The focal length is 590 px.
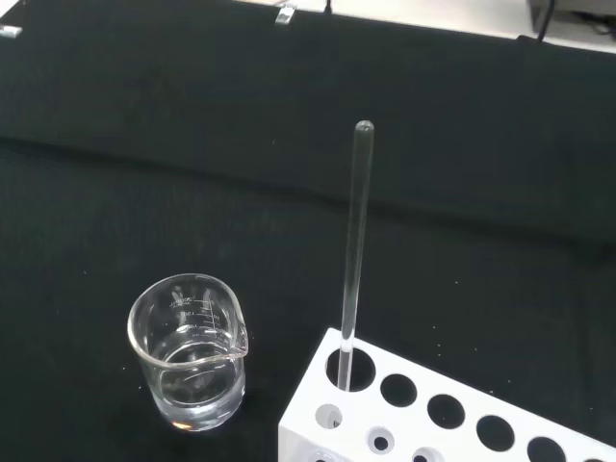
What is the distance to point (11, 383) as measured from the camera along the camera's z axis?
1.411ft

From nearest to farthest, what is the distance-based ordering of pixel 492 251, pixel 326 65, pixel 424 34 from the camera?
1. pixel 492 251
2. pixel 326 65
3. pixel 424 34

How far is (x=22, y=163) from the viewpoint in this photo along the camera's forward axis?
1.905ft

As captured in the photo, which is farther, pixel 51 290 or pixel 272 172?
pixel 272 172

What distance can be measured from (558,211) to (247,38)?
42.6 cm

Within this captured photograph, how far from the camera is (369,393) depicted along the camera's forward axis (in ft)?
1.119

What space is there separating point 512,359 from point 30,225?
42.5cm

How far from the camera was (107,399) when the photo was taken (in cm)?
42.5

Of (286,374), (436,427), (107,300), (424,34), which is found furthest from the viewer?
(424,34)

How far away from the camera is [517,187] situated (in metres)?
0.586

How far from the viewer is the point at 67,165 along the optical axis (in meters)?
0.581

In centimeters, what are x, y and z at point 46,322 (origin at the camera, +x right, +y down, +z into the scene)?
(-20.7, 7.1, 46.4)

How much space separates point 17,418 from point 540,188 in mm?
496

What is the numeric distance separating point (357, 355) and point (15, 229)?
342 mm

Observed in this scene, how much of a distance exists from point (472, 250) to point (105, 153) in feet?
1.214

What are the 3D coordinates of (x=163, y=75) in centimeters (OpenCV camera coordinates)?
(-17.1, -18.2, 68.6)

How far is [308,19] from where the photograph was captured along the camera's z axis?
78.0 cm

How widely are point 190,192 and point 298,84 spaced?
20.7cm

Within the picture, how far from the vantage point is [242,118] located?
641 mm

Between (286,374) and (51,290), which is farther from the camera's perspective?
(51,290)

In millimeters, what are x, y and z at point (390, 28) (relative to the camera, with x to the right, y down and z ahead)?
(104, -267, 775)

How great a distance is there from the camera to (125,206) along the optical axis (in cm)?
54.9
